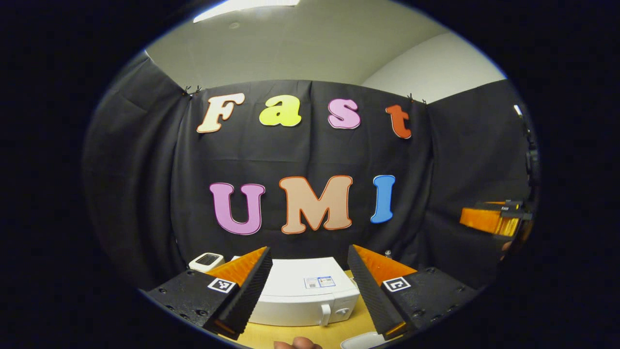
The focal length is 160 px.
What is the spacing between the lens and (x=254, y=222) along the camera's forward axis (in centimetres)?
67.0

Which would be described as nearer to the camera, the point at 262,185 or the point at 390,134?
the point at 262,185

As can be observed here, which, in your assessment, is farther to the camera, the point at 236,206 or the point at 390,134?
the point at 390,134

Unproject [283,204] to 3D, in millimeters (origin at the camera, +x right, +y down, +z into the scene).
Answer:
(-119, 142, 691)

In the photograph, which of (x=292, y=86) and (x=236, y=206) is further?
(x=292, y=86)

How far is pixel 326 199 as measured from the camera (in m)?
0.712

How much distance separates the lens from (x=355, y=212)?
736 mm

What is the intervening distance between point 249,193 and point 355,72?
7.688 feet

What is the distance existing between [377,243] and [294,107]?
97.1 cm

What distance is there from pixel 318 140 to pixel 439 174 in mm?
758

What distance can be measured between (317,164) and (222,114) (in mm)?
632

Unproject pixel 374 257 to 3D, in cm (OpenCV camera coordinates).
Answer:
(5.7, 7.8, 10.9)

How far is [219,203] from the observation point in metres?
0.659

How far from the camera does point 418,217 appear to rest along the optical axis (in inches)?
30.59

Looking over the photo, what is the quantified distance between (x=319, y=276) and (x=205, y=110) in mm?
1106

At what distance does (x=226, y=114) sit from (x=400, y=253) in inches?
57.15

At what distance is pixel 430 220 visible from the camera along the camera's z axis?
718 mm

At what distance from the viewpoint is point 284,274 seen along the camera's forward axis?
394 millimetres

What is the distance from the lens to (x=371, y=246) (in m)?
0.739

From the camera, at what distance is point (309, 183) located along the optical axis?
0.713 meters

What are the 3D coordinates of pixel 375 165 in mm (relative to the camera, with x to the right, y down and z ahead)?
(349, -74, 765)
